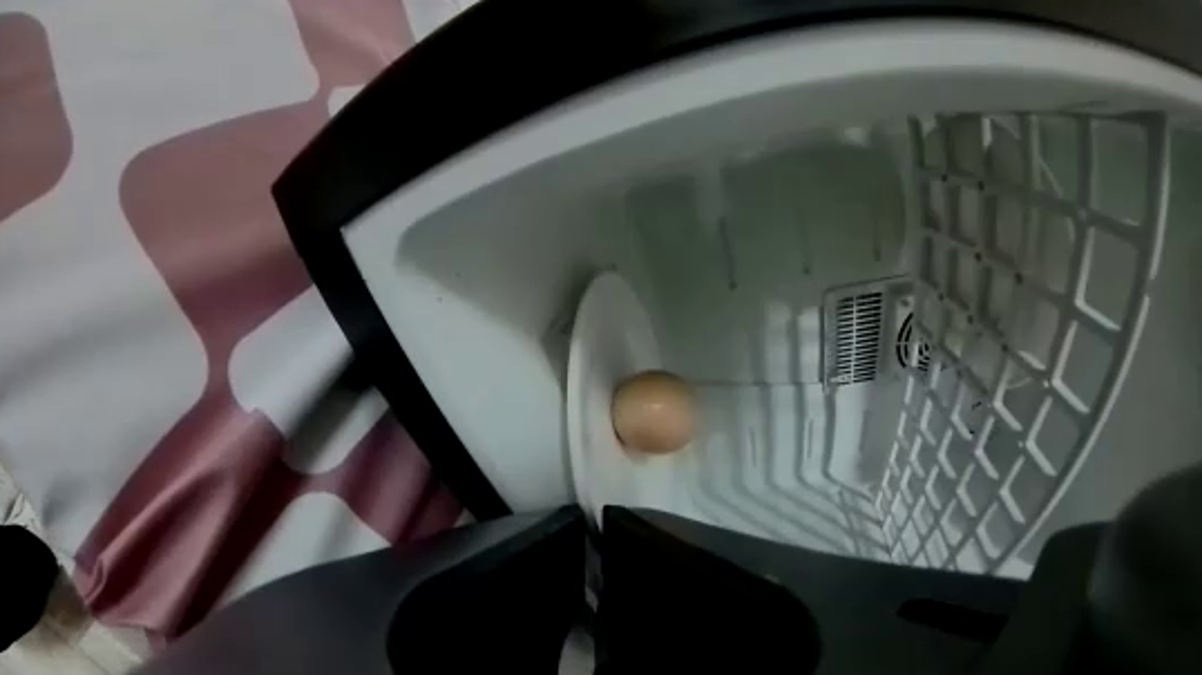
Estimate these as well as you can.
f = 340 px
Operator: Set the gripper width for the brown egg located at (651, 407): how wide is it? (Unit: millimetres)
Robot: Best guess: 34 mm.
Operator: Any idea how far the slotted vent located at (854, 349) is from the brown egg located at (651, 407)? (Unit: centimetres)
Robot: My estimate is 23.6 cm.
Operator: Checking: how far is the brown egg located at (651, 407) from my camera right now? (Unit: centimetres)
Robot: It's about 13.6 cm away.
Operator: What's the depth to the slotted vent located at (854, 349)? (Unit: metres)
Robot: It's 0.252 m away.
